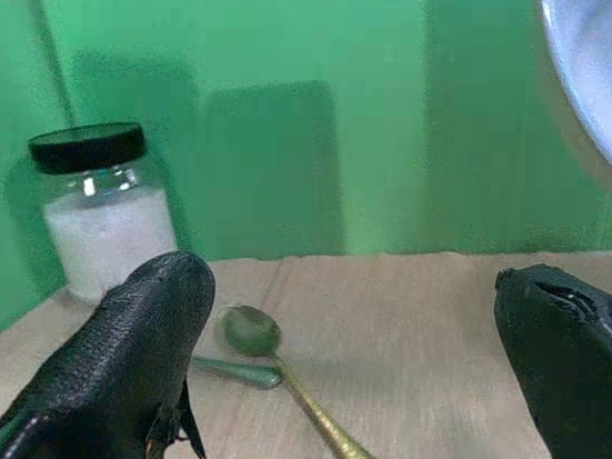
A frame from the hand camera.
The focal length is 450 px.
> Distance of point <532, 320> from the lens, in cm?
approximately 8.2 centimeters
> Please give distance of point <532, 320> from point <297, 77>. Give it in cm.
approximately 36.1 centimeters
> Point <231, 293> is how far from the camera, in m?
approximately 0.414 meters
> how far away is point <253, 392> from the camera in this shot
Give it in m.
approximately 0.288 meters
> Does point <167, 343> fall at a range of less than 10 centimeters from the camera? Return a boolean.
true
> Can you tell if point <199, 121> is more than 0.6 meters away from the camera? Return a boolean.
false
